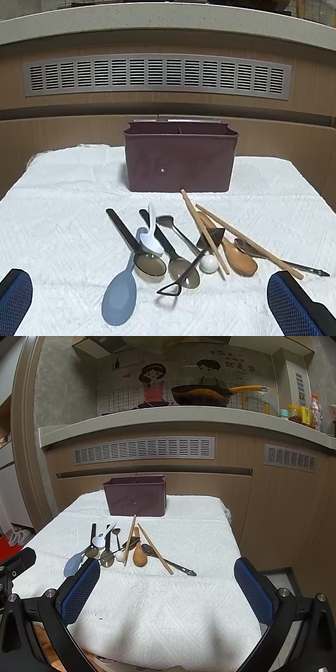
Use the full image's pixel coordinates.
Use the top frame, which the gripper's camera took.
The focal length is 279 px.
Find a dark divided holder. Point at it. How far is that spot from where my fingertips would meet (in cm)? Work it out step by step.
Where the fingertips would meet: pixel (148, 260), depth ~ 13.1 cm
Dark divided holder: pixel (178, 163), depth ~ 45.1 cm
Forward = object depth - fingertip depth = 45.1 - 13.1 = 32.0 cm
Right of the fingertips ~ 4.9 cm
Down from the fingertips ~ -7.5 cm
Straight-line distance = sqrt(forward**2 + right**2 + down**2) = sqrt(32.0**2 + 4.9**2 + (-7.5)**2) = 33.2 cm
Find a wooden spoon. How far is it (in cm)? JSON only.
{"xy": [238, 260], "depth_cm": 32.0}
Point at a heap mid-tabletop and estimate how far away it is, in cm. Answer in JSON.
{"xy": [150, 265], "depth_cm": 31.3}
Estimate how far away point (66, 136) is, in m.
0.618
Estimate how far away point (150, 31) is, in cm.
49.8
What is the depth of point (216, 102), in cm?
56.1
